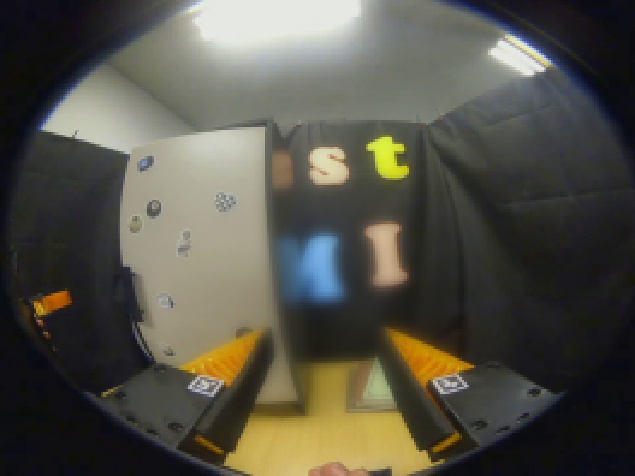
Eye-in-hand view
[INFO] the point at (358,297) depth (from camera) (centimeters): 83.8
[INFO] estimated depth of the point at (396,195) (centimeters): 92.7
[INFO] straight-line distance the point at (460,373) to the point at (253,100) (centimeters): 235.4
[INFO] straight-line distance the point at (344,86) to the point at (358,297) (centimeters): 186.2
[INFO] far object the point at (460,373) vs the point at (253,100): point at (253,100)
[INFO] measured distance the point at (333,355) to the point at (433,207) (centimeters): 88.0
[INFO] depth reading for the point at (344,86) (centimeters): 137.7
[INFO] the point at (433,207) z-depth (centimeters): 87.0
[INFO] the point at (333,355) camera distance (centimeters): 78.7
